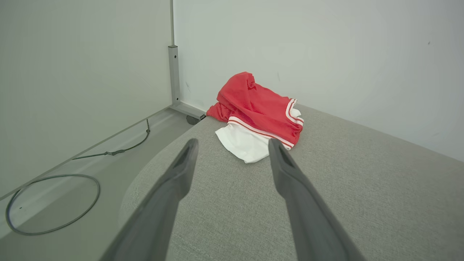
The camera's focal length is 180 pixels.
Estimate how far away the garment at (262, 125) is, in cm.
39.9
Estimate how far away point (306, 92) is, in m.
0.669
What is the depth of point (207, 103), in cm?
91.7
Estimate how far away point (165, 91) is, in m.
0.877
